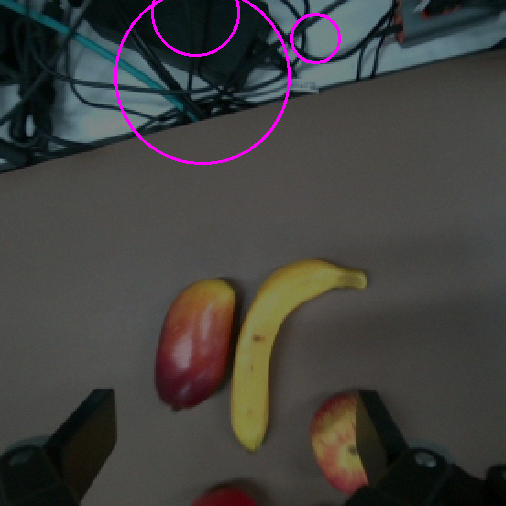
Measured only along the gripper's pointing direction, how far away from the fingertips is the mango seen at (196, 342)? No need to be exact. Approximately 7 in
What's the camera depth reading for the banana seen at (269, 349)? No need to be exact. Approximately 14 in
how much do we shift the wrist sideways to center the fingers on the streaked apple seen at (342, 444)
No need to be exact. 3 in right
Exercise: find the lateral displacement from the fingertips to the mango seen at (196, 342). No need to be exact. 2 in left
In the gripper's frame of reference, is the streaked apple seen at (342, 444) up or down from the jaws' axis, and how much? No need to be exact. 4 in down
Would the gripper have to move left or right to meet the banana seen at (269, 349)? Right
